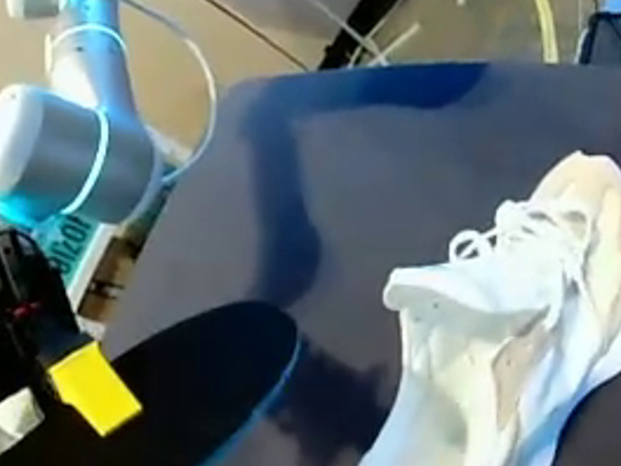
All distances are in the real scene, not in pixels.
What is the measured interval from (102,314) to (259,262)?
140.4cm

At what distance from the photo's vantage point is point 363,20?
240.0 centimetres

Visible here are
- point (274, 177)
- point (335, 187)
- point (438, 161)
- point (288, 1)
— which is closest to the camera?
point (438, 161)

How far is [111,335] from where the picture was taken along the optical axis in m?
1.003

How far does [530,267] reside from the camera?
256 millimetres

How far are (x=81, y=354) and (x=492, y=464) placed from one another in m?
0.220

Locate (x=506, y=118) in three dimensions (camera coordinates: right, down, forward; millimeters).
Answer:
(193, -118, 460)

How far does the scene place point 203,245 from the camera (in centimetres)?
83.6

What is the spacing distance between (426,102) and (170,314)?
21.25 inches

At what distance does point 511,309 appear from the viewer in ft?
0.731

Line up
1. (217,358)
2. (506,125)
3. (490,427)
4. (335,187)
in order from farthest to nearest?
(335,187)
(506,125)
(490,427)
(217,358)

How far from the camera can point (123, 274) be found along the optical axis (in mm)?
1863

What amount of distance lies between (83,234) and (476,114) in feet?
5.193

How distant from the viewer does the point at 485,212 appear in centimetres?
43.0

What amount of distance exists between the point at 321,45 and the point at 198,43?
625 millimetres

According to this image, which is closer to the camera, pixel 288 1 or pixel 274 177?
pixel 274 177

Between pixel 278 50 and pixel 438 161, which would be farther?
pixel 278 50

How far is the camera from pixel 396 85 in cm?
62.4

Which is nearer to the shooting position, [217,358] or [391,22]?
[217,358]

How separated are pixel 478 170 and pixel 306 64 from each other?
208.1 cm

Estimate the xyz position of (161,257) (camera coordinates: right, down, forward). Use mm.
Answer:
(-297, 44, 961)

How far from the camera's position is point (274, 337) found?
0.736 feet

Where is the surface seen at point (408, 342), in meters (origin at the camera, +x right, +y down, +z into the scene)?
(0.060, 0.066, 0.296)
